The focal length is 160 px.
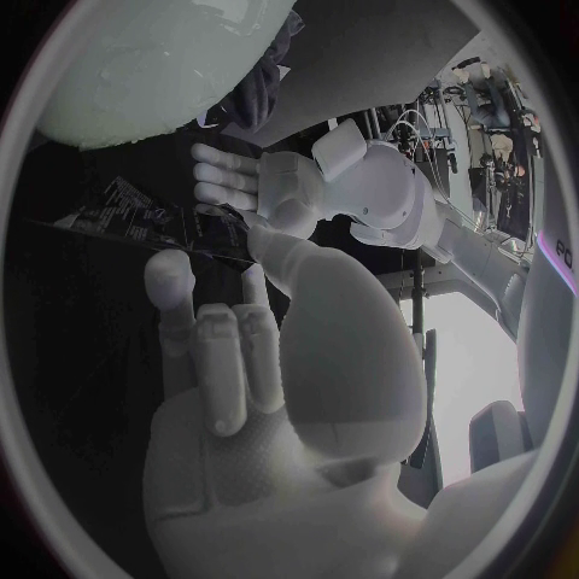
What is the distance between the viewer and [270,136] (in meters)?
0.489

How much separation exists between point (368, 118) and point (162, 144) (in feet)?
5.318

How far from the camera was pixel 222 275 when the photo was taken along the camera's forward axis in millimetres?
778

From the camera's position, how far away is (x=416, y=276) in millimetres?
534

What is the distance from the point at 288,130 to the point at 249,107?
15.04 inches

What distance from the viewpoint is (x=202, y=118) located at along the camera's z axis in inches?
9.43

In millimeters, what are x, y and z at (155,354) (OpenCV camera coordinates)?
(-439, 177, 428)

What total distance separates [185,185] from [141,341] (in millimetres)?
518

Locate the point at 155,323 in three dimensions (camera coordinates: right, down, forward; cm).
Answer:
(-44.1, 9.6, 44.2)

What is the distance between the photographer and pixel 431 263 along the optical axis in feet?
6.736

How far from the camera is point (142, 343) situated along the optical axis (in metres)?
0.393

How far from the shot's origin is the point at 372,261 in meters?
2.595

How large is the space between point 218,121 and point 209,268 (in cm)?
52.3

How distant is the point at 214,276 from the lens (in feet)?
2.381

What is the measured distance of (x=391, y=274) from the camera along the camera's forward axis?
8.071 feet

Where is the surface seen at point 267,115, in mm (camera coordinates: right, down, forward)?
(-29, -229, 209)
